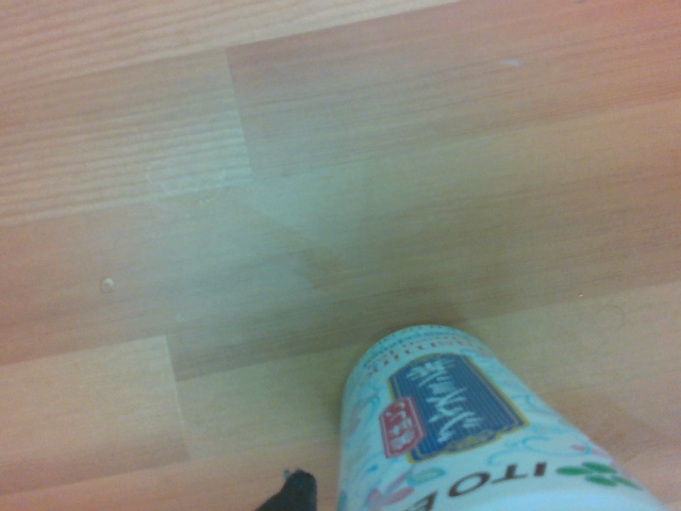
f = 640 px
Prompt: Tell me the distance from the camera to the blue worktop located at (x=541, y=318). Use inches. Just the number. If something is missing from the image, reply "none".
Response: none

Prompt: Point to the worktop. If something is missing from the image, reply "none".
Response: (x=319, y=213)

